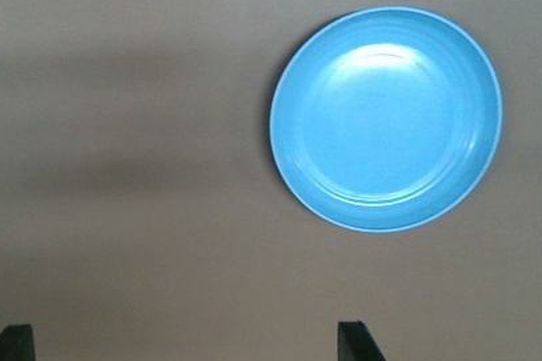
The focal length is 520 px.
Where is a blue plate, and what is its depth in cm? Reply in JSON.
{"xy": [385, 125], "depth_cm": 46.0}
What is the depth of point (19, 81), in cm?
46.5
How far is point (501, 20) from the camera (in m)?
0.440
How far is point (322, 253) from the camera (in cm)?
49.6
